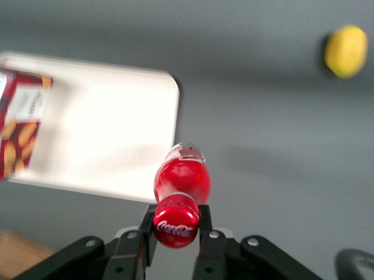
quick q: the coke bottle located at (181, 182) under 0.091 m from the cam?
no
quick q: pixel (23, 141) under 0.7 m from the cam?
yes
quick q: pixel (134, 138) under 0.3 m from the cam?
no
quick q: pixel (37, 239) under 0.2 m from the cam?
no
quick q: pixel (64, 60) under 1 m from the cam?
yes
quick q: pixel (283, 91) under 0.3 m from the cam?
no
